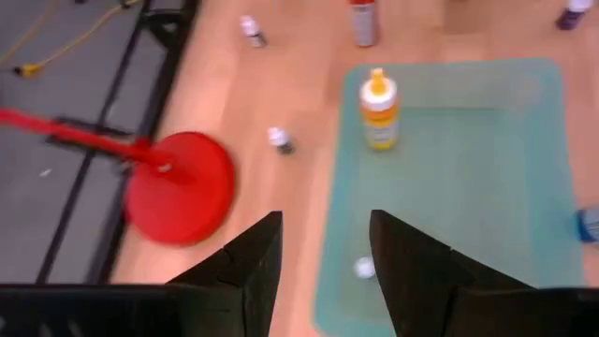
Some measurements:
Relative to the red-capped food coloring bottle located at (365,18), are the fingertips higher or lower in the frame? In the frame, the fingertips appear lower than the red-capped food coloring bottle located at (365,18).
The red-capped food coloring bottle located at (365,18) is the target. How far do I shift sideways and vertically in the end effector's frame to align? To line the gripper up with the red-capped food coloring bottle located at (365,18) in its own frame, it should move 6.3 cm to the right and 10.4 cm up.
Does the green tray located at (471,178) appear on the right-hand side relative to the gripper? Yes
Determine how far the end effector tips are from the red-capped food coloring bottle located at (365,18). About 32.0 cm from the red-capped food coloring bottle located at (365,18).
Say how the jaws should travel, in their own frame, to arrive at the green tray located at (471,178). In the end effector's own frame, reaching the green tray located at (471,178) takes a move of 16.1 cm to the right, 5.6 cm down and 19.1 cm forward.
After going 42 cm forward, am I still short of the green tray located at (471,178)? No
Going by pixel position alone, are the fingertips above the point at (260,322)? Yes.
